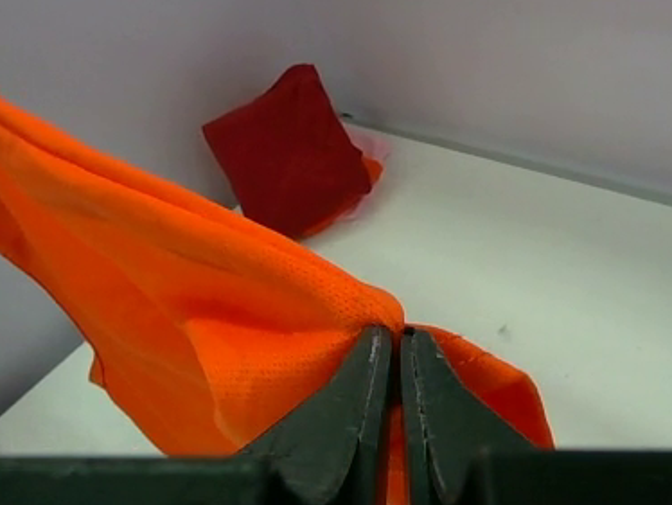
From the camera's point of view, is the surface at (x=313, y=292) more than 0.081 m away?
yes
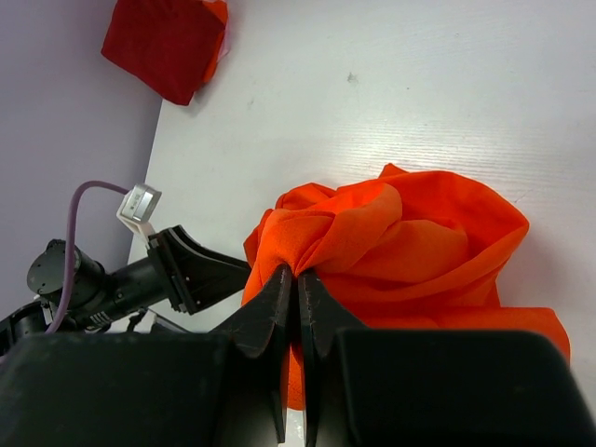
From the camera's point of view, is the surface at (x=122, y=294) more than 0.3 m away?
yes
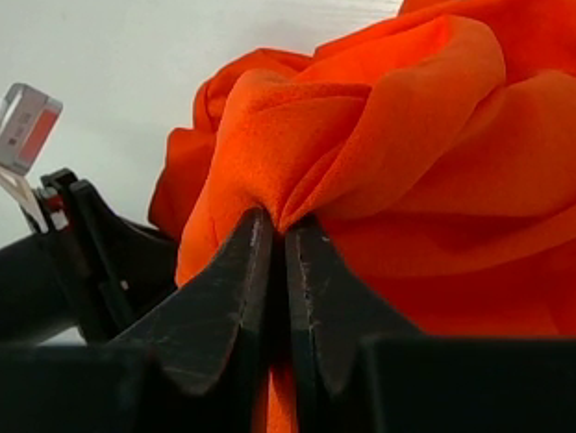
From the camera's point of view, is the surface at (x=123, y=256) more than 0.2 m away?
yes
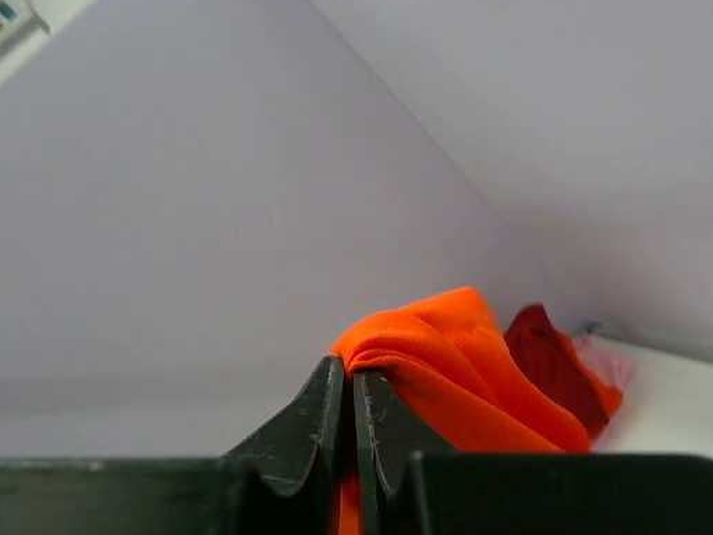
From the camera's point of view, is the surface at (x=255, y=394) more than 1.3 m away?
no
